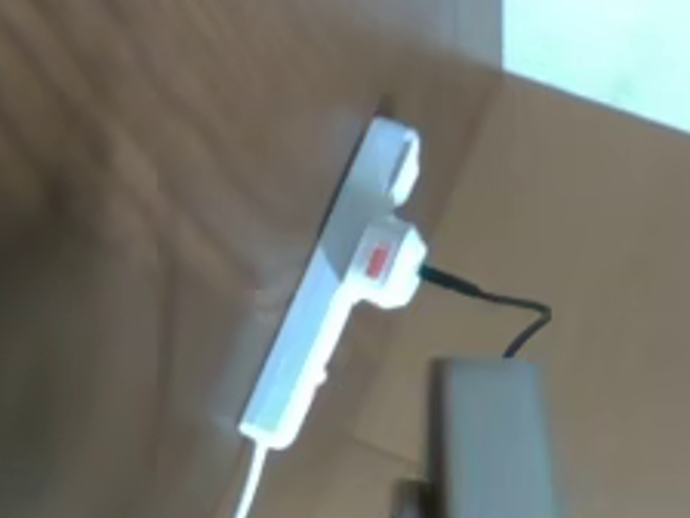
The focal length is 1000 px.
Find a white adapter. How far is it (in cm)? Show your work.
Pixel: (371, 251)
Endpoints: (289, 445), (418, 141)
Span in pixels = sqrt((418 - 289)**2 + (445 - 141)**2) = 330 px
Actual span ~ 20.4 cm
Distance = focal length * actual span / span in pixels = 1000 * 20.4 / 330 = 61.8 cm
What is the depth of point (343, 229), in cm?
60.2
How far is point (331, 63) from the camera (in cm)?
50.0
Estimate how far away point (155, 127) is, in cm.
34.1
